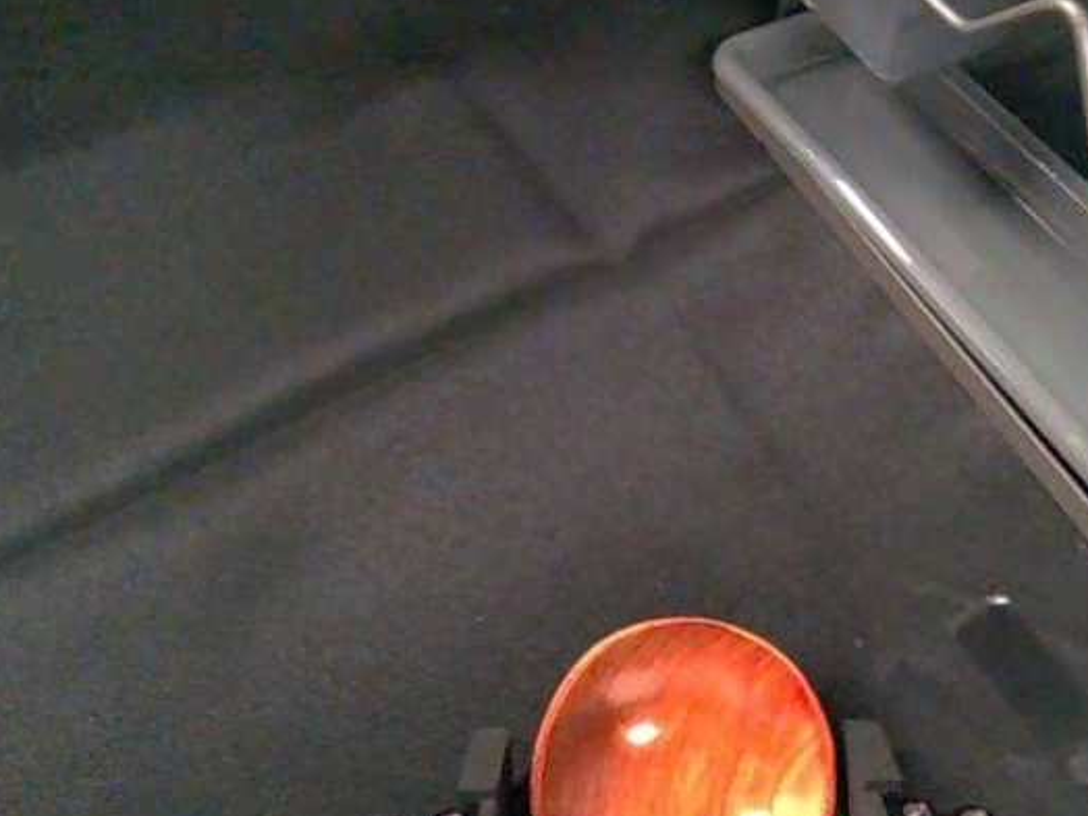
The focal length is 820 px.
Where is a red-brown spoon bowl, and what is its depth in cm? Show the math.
Pixel: (684, 785)
Edge pixels: (532, 783), (834, 762)
Size in pixels = √((834 − 532)² + (783 − 762)²) = 303 px
Actual size ≈ 6.4 cm
Depth = focal length × actual size / size in pixels = 820 × 6.4 / 303 = 17.3 cm
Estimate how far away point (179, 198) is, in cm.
26.3
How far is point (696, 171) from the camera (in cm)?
27.3
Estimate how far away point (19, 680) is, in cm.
19.6
